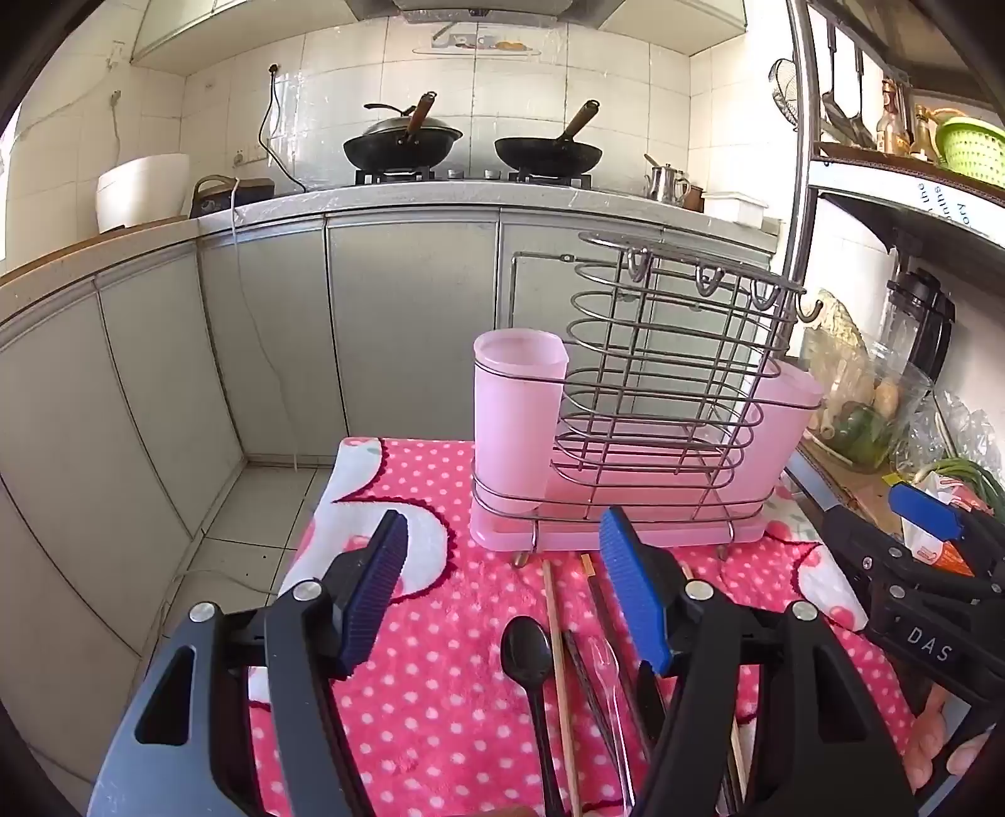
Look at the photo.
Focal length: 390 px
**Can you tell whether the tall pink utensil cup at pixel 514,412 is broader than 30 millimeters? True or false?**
true

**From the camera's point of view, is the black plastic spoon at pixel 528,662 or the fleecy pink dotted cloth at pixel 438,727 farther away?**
the black plastic spoon

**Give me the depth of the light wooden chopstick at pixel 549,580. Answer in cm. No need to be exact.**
28 centimeters

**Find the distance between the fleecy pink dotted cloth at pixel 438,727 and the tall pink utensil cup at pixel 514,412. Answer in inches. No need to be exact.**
8 inches

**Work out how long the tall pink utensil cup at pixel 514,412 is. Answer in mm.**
137 millimeters

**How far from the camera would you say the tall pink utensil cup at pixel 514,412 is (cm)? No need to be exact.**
24 centimeters

